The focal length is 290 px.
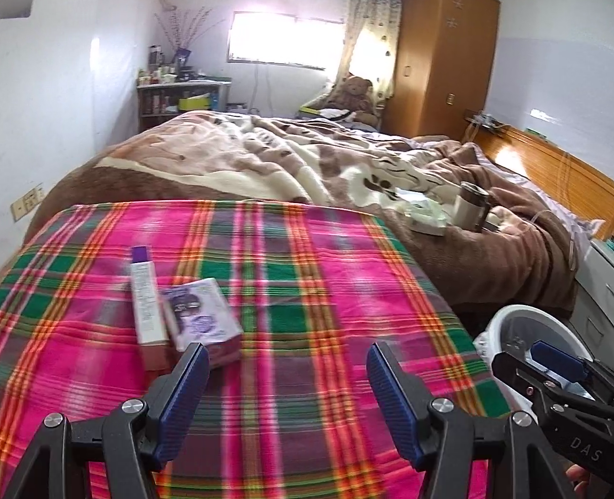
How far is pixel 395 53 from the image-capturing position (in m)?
2.10

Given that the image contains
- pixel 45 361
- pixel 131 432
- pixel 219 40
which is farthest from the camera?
pixel 219 40

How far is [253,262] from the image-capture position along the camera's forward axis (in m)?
0.34

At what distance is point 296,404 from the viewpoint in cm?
20.1

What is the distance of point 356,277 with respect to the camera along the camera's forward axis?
34.8 centimetres

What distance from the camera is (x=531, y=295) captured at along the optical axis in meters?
0.71

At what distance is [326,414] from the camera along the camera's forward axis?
197 millimetres

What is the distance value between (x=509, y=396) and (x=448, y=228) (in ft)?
1.75

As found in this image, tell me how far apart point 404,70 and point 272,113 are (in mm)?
1221

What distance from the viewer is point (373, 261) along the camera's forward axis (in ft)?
1.26

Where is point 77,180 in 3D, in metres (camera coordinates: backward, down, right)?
(-0.524, -0.176, -0.535)

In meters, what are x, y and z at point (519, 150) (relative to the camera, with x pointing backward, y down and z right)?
(-1.376, -0.626, 1.302)

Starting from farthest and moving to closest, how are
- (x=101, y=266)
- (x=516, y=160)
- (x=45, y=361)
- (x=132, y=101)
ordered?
(x=132, y=101), (x=516, y=160), (x=101, y=266), (x=45, y=361)

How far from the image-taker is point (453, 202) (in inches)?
33.84

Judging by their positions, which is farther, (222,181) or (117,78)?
(117,78)

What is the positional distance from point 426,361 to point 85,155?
6.221 feet

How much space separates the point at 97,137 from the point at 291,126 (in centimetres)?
124.5

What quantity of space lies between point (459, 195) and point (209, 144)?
0.78 meters

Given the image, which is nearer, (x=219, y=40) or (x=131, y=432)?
(x=131, y=432)

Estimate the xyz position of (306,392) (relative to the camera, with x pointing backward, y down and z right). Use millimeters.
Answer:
(-212, 112, 1)

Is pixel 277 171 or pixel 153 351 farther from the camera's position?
pixel 277 171

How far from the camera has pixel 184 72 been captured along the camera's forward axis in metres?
1.95

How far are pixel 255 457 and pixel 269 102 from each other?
269.0cm
